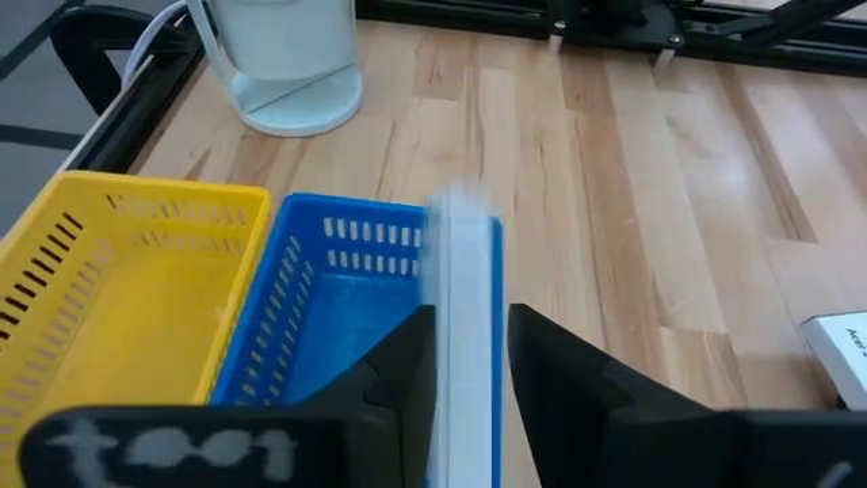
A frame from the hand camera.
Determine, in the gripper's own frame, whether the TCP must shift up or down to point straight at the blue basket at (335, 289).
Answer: Down
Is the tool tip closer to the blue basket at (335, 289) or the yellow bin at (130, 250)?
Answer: The blue basket
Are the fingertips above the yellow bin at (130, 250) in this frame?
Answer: No
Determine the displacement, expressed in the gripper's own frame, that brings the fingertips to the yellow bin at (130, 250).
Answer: 20.1 cm left, 3.8 cm down, 15.6 cm forward
